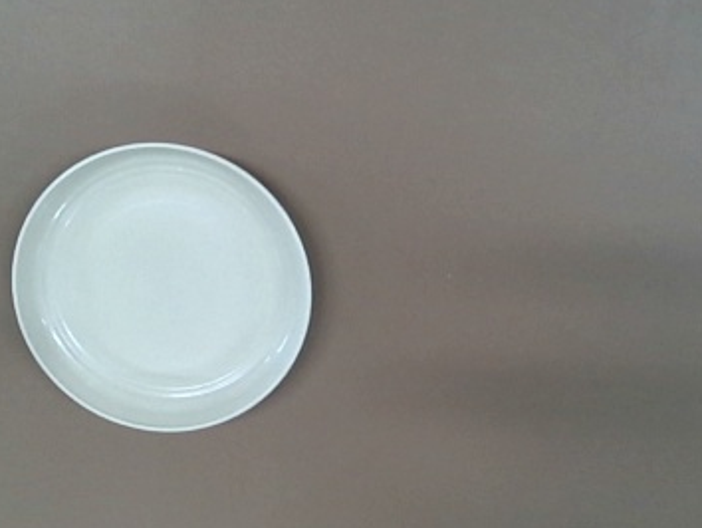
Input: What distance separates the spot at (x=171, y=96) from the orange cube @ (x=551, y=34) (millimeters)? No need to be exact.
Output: not in frame
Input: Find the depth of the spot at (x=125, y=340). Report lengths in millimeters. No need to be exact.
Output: 529 mm
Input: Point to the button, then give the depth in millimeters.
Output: no button in this image
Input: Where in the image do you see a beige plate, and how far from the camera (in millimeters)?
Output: (x=161, y=286), 520 mm
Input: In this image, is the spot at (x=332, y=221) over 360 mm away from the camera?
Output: yes
